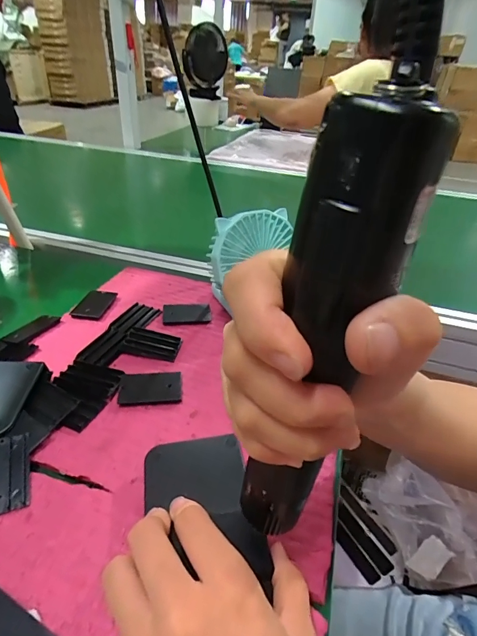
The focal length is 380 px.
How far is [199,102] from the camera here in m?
1.60

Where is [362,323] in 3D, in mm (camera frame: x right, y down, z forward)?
(36, 2, 111)

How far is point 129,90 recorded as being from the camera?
1088mm

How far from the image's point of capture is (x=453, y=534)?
708mm

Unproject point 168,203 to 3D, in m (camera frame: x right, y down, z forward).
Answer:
(-0.245, -0.403, 1.350)

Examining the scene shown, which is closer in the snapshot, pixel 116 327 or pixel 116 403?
pixel 116 403

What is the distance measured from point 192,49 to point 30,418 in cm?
151.7

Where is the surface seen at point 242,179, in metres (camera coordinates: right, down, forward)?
(0.012, -0.382, 1.060)

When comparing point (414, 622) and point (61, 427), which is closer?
point (61, 427)

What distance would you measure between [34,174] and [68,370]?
1.26 meters

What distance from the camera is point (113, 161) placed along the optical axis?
1.23 meters

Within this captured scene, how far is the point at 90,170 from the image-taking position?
129.0 centimetres

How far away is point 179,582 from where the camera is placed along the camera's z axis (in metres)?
0.17

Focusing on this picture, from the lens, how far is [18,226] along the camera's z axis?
1.929 feet

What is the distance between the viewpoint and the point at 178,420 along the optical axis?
0.33 m

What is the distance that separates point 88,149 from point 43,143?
152 millimetres

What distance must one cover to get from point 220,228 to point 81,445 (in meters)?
0.23

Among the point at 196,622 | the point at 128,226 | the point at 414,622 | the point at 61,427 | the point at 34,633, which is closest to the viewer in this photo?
the point at 196,622

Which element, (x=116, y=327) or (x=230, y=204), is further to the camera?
(x=230, y=204)

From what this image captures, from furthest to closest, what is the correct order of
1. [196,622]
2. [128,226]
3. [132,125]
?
[128,226] > [132,125] > [196,622]

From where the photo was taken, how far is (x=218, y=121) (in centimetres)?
169.0

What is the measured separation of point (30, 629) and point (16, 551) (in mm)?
46

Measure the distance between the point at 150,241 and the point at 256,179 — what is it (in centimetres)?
62.7
